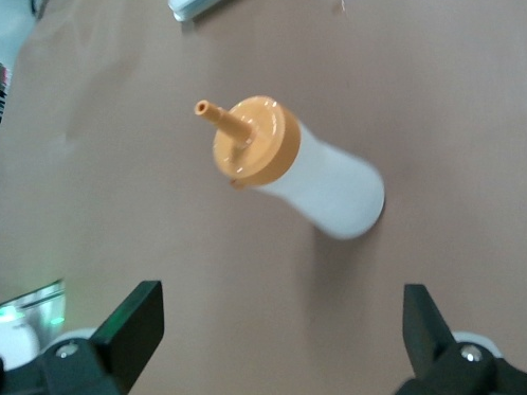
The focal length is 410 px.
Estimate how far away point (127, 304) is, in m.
0.13
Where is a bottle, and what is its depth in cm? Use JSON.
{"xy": [265, 148], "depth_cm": 23.0}
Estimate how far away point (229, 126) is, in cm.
22.6
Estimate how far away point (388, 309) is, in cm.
31.8
